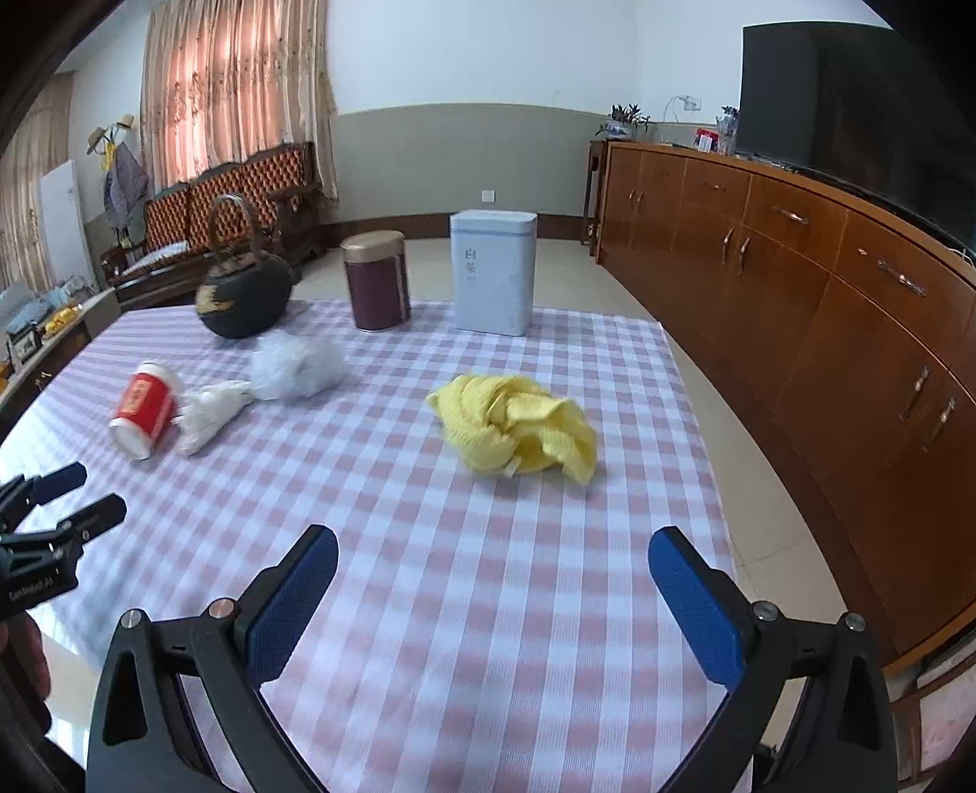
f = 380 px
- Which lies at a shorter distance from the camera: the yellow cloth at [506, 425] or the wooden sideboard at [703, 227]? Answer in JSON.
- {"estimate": "yellow cloth"}
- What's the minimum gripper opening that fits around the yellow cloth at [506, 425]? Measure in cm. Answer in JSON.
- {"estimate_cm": 6.3}
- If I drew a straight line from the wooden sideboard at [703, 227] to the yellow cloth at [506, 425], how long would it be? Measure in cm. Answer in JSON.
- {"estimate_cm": 127.1}
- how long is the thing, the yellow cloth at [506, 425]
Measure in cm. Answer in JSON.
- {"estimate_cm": 9.5}
